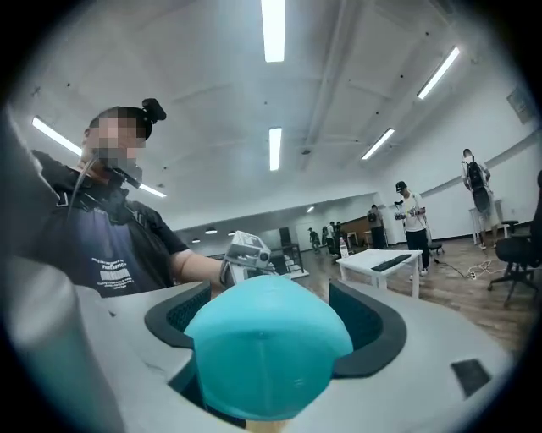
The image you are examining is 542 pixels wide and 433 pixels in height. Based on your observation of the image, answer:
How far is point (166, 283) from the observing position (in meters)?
0.239

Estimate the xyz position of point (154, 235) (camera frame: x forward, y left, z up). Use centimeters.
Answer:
(28.1, 31.9, -5.3)

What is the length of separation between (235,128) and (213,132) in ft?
1.636

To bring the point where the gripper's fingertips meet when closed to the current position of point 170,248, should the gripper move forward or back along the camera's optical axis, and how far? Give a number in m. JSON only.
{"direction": "forward", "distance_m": 0.227}

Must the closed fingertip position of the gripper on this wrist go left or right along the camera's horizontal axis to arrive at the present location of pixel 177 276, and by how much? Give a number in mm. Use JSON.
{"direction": "left", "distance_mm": 264}

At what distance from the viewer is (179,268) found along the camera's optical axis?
1.025 ft

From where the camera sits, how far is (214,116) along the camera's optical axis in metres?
2.060

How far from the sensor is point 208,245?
4.880m

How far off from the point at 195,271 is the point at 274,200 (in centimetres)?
384.6

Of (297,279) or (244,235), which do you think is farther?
(297,279)

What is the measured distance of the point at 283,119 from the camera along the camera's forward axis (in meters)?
2.446

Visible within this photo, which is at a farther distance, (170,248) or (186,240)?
(186,240)

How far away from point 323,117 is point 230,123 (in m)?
2.096

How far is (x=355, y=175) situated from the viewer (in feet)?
14.047

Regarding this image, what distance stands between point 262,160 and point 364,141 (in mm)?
3324

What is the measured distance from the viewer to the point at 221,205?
12.977ft

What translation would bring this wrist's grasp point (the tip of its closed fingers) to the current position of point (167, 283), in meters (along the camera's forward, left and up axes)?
(0.136, 0.245, -0.113)

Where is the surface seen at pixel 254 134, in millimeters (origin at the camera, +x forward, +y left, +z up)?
(2720, 364, 1936)

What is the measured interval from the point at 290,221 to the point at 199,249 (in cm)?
392.6

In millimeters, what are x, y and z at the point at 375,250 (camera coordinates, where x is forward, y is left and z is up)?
(1469, -1490, -486)

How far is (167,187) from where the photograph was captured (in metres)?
3.370

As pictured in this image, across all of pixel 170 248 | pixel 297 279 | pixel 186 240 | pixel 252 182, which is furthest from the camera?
pixel 186 240

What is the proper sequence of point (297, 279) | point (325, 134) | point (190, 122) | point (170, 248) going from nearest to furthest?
point (170, 248), point (190, 122), point (325, 134), point (297, 279)

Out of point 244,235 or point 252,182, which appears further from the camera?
point 252,182

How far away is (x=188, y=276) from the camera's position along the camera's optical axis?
308 mm

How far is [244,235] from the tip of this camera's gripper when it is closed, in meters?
0.177

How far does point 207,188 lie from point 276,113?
9.574 feet
